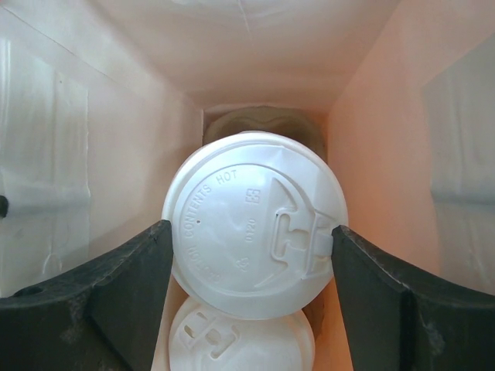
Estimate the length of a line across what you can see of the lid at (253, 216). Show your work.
Physical span ≈ 8.0 cm
Edge pixels: (227, 313), (277, 135)
Span in pixels = sqrt((277 - 227)^2 + (313 - 135)^2) = 185 px
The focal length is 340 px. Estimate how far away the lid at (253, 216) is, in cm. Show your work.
Distance = focal length * physical span / span in pixels = 340 * 8.0 / 185 = 14.7 cm
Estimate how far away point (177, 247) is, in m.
0.143
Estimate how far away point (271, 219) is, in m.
0.145
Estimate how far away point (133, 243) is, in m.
0.114
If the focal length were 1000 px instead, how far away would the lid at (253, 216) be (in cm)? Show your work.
Distance = focal length * physical span / span in pixels = 1000 * 8.0 / 185 = 43.2 cm
